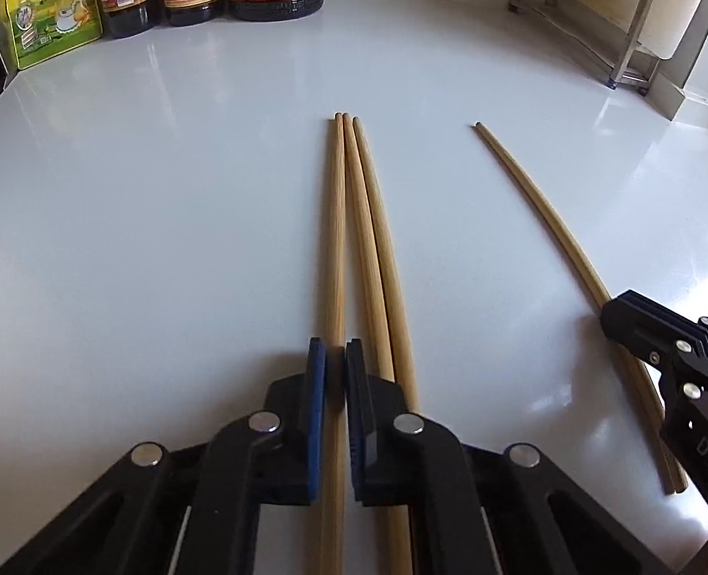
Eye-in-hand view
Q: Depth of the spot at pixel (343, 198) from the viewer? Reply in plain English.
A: Close to 0.168 m.
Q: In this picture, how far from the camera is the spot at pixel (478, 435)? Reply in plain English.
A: Roughly 0.122 m.
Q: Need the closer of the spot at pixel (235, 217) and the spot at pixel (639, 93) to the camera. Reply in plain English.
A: Looks like the spot at pixel (235, 217).
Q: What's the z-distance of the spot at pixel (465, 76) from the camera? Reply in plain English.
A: 0.253 m from the camera.
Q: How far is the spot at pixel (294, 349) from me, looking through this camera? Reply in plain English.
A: Roughly 0.134 m from the viewpoint.
